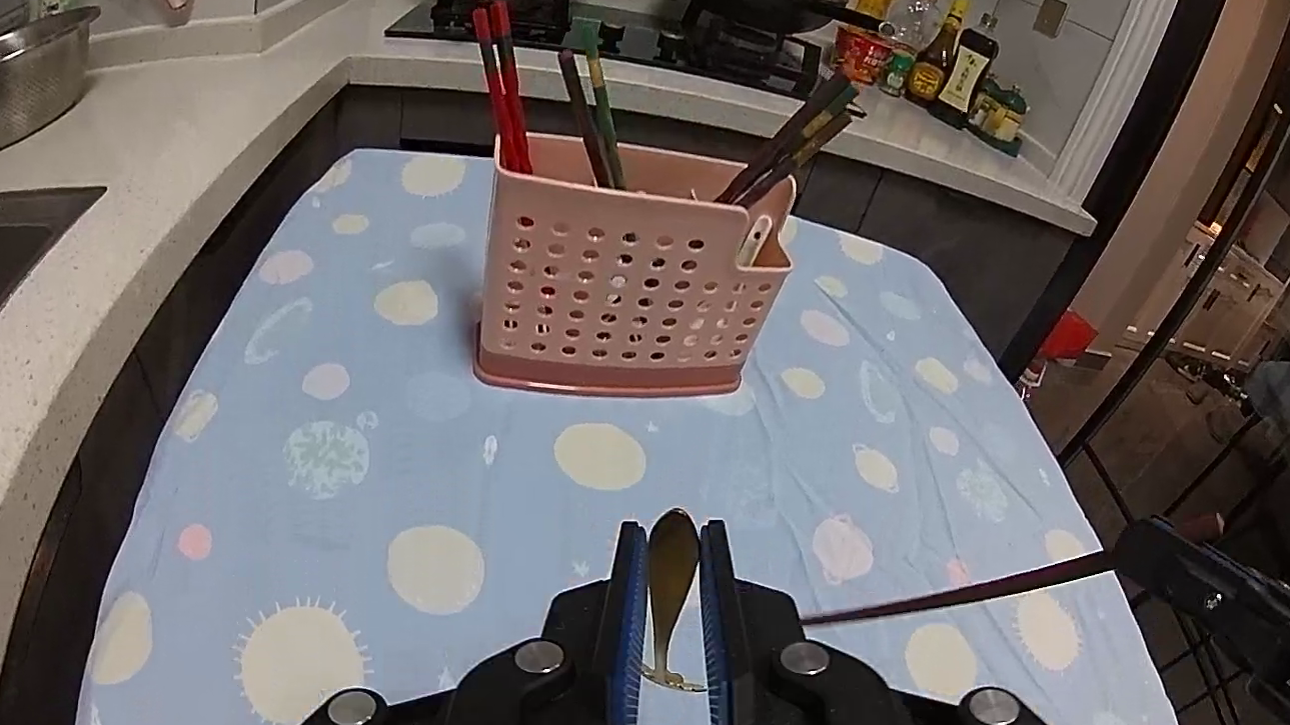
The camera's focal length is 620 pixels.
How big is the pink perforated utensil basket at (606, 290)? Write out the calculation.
Actual size ≈ 15.8 cm
Opposite edges: (622, 395), (650, 148)
Apparent size = √((650 − 622)² + (395 − 148)²) = 249 px
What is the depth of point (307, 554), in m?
0.259
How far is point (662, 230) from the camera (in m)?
0.322
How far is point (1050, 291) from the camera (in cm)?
113.3
